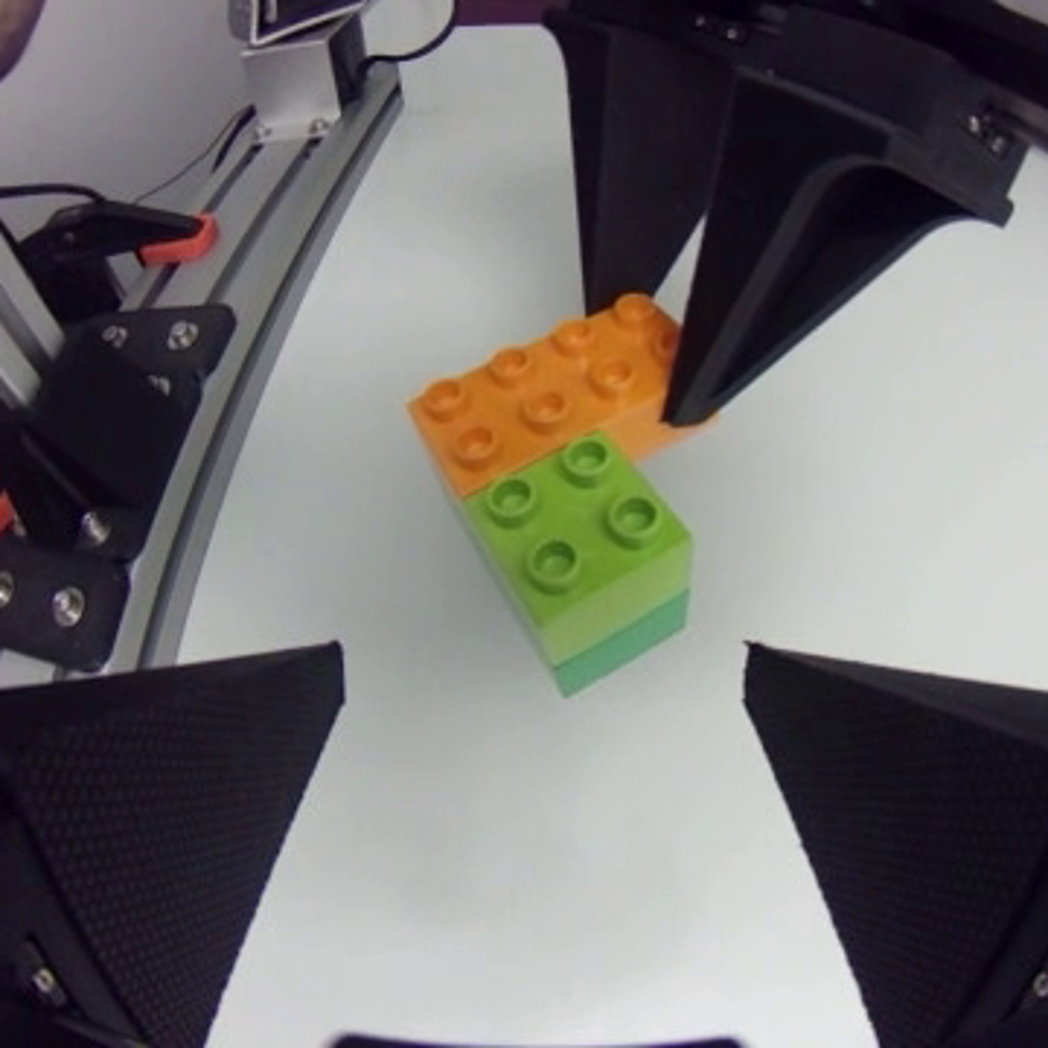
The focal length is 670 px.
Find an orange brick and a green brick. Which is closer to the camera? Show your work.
Orange brick: pixel (563, 388), depth ≈ 14.1 cm
Green brick: pixel (583, 537), depth ≈ 11.8 cm
Compare the depths: 11.8 < 14.1
Answer: green brick
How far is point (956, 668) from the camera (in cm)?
21.2
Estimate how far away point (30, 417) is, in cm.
15.4
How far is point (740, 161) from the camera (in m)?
0.09
